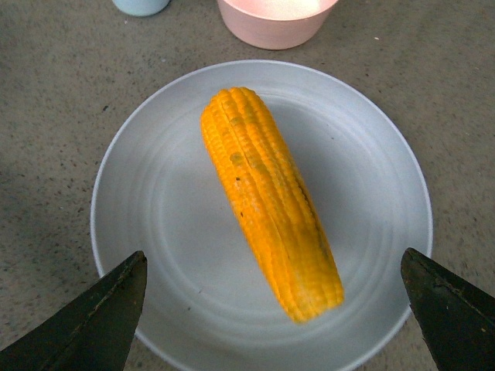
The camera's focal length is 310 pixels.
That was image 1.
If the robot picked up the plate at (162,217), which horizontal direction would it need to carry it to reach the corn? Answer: right
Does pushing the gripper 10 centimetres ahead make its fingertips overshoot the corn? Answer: yes
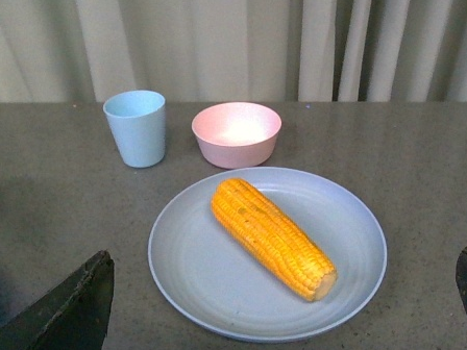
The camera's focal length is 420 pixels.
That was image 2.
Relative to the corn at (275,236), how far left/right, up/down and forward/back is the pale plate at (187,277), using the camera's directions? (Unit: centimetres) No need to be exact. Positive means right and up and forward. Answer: -8, -4, 1
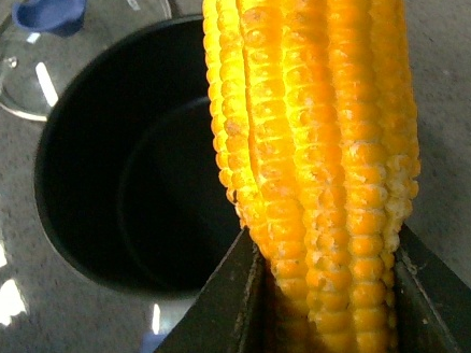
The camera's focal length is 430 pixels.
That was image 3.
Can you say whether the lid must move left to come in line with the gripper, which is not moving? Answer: no
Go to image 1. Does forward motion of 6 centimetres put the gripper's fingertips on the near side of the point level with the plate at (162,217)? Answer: yes
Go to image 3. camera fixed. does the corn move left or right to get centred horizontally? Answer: left
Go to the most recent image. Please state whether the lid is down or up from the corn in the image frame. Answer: up
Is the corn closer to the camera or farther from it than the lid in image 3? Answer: closer
